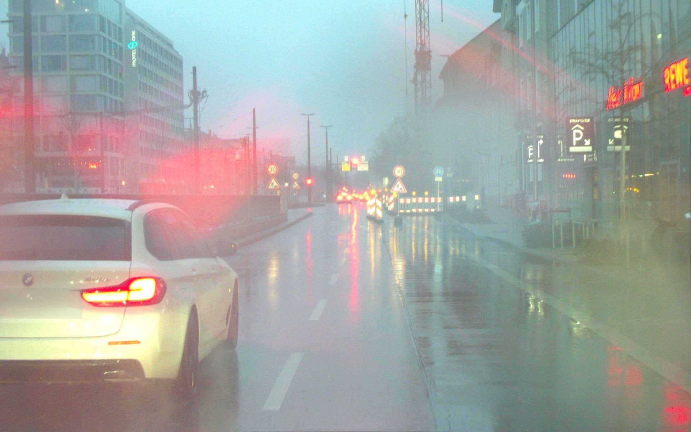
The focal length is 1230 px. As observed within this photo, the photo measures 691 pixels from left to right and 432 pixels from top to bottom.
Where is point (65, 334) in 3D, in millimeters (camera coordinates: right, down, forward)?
(-1629, 718, 7226)

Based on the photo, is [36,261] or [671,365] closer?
[36,261]

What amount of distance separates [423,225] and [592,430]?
229ft

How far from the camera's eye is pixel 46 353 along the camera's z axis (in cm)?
726

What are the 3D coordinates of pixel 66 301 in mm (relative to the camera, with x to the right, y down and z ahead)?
(-1629, 528, 7267)

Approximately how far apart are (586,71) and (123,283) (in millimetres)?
20190

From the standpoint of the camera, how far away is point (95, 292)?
24.1 ft

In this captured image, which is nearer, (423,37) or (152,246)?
(152,246)

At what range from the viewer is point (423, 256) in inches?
3070

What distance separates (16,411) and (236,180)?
5667 centimetres

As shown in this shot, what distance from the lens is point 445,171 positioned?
73.1 meters

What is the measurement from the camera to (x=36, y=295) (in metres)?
7.23

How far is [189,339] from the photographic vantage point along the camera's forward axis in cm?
732

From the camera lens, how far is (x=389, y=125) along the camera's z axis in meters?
73.3

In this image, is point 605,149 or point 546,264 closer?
point 546,264

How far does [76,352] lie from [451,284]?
66603mm

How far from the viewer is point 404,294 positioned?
6415 centimetres

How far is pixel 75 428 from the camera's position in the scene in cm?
712

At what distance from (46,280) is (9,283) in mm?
216

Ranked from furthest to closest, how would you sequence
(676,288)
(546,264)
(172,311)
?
(546,264), (676,288), (172,311)

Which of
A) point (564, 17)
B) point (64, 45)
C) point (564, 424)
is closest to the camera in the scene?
point (64, 45)

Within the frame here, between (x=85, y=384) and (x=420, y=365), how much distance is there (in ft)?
189

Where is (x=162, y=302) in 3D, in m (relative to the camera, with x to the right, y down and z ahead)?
(-1.13, 0.56, 7.67)
